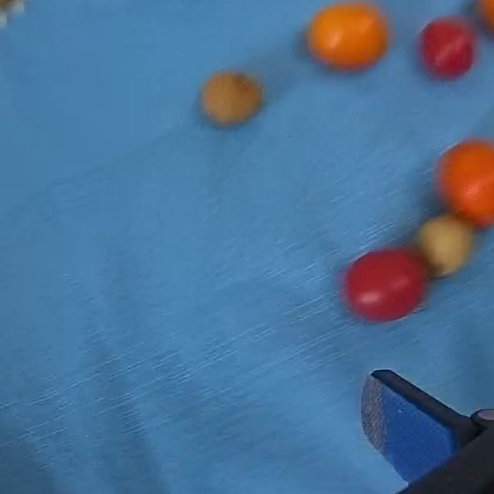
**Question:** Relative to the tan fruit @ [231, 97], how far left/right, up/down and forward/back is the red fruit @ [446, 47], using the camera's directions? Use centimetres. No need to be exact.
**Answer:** 11 right, 3 up, 0 back

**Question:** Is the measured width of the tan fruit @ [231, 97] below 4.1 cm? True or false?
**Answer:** true

